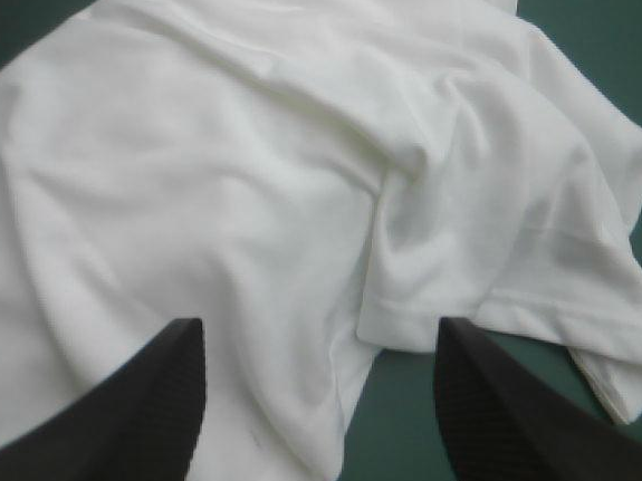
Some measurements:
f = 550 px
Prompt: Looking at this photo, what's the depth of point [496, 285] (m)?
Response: 0.276

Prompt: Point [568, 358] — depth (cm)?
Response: 28.4

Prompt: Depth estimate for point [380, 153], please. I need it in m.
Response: 0.237

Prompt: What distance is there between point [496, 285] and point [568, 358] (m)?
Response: 0.054

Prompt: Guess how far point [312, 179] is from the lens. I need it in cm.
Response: 23.4

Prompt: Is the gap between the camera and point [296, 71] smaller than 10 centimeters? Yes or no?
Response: no

